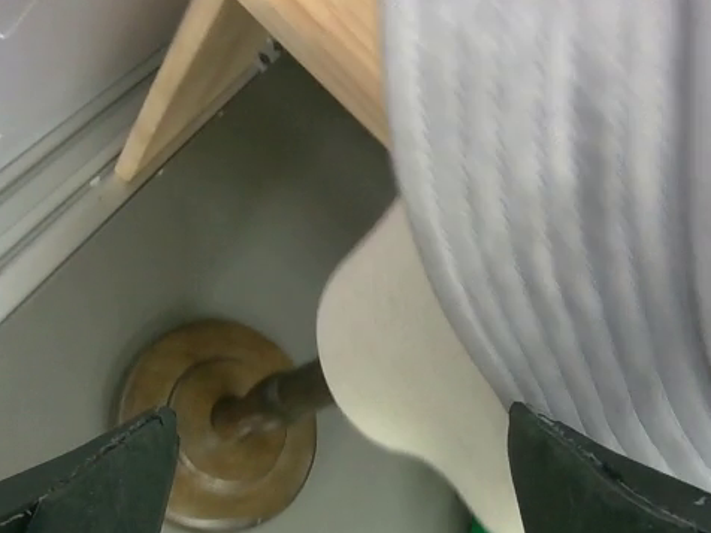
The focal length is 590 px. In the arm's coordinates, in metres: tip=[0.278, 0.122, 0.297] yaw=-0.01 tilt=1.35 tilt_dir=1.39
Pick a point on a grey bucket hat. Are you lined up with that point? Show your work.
Grey bucket hat: pixel (598, 208)
Going straight down, the gripper lands at: (77, 524)
Error right in the picture ≈ 0.009 m
Error up in the picture ≈ 0.025 m
Picture right, in the arm's axes = (cos(yaw), sin(yaw)) = (cos(-0.01), sin(-0.01)) = (1.000, -0.010)
Picture up, in the arm's axes = (-sin(yaw), cos(yaw)) = (0.010, 1.000)
Move = error right * picture right + error up * picture up = 0.009 * (1.000, -0.010) + 0.025 * (0.010, 1.000) = (0.009, 0.025) m
Goal = tip + move = (0.278, 0.122) + (0.009, 0.025) = (0.287, 0.147) m
Length of the move = sqrt(0.009^2 + 0.025^2) = 0.027 m
Lined up (within 0.02 m)? 0.027 >= 0.02, so no
